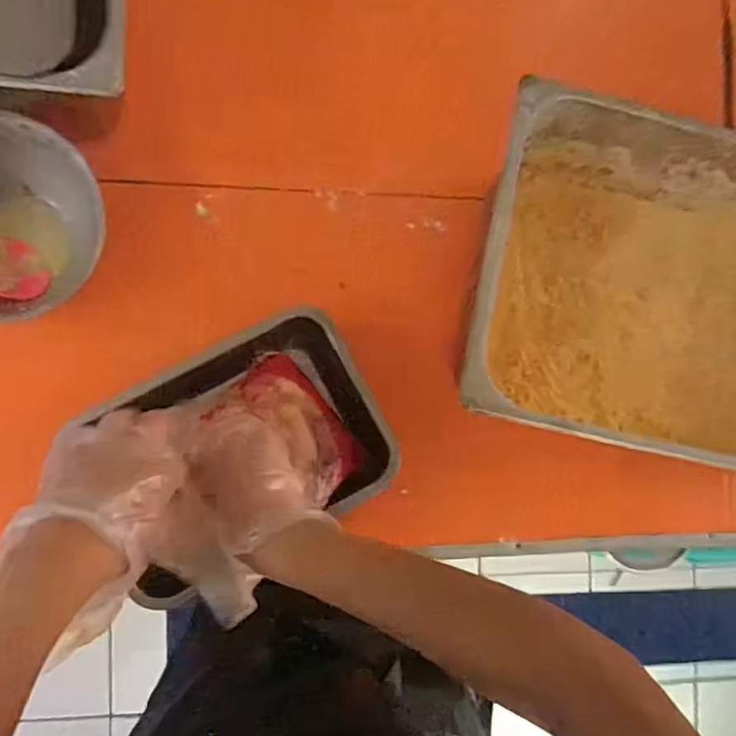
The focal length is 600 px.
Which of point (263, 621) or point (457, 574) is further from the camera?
point (263, 621)

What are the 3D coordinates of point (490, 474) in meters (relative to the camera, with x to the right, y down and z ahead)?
(0.151, 0.138, 0.742)

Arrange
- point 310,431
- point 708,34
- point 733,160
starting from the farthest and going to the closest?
point 708,34, point 733,160, point 310,431

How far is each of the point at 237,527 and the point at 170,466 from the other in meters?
0.072

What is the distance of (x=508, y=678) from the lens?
14.71 inches

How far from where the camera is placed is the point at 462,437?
0.756 meters

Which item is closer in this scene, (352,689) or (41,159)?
(352,689)

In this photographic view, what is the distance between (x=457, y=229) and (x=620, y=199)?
0.184 meters

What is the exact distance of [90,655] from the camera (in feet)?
2.190

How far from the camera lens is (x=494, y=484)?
74.1 centimetres

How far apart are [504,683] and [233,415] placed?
30.2 centimetres

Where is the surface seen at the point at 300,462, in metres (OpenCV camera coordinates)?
(-0.067, 0.098, 0.583)

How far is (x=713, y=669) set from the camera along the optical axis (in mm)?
1528

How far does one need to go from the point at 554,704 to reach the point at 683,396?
48.1 cm

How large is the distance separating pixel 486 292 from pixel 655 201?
27.0cm

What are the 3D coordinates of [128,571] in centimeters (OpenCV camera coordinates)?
(-15.8, 13.7, 37.9)

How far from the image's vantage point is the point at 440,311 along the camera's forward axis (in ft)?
2.463

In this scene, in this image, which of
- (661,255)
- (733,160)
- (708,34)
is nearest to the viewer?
(733,160)

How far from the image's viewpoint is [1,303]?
0.606 metres

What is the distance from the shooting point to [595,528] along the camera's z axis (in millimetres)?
676

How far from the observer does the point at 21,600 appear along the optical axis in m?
0.339

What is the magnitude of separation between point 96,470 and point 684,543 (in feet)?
2.518

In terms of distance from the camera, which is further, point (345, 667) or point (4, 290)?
point (4, 290)
